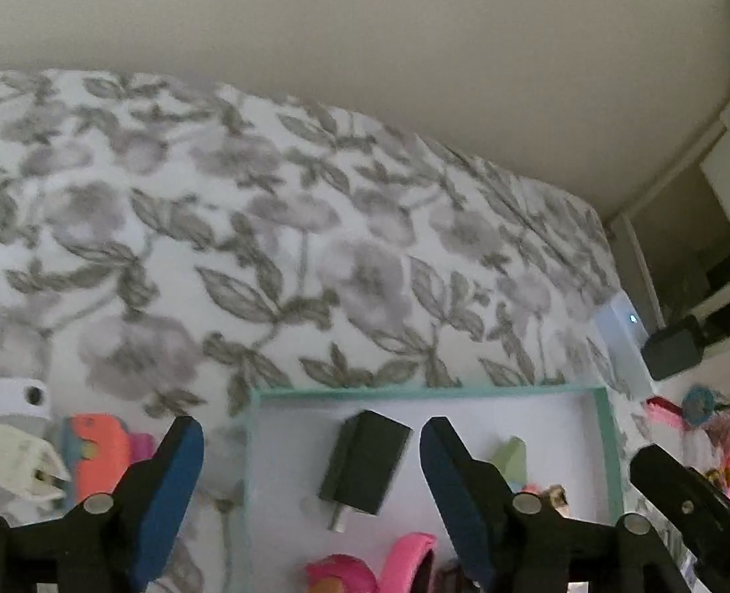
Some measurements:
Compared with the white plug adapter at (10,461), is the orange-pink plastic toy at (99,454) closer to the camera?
No.

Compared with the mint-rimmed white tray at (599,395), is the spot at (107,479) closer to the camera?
Yes.

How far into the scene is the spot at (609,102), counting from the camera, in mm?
About 390 mm.

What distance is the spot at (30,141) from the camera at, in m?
0.245 m, roughly.

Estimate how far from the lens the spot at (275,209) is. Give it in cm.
Around 29.3 cm.

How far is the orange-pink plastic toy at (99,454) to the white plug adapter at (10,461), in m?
About 0.049 m.

